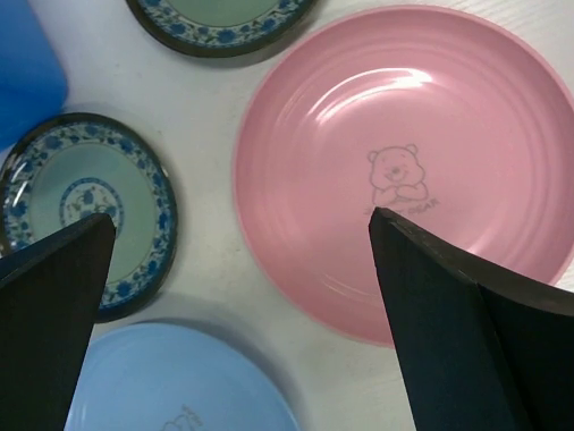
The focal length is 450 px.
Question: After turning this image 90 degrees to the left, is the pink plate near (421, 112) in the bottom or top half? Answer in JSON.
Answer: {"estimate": "top"}

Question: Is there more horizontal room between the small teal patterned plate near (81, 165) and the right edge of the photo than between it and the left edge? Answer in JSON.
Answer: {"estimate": "yes"}

